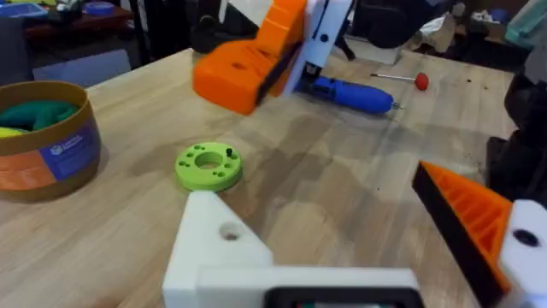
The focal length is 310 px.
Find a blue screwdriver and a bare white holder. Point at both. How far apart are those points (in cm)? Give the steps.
Blue screwdriver: pixel (355, 95), depth ≈ 57.0 cm
Bare white holder: pixel (218, 249), depth ≈ 12.6 cm
Offset across the image ≈ 23.1 cm
Depth offset = 57.0 - 12.6 = 44.4 cm
Straight-line distance = √(offset across the image² + depth offset²) = √(23.1² + 44.4²) = 50.0 cm
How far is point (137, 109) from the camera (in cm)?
55.6
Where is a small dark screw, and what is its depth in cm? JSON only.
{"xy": [229, 152], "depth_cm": 42.4}
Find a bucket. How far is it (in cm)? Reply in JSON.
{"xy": [47, 141], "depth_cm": 33.0}
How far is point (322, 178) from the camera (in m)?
0.433
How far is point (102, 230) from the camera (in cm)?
34.5
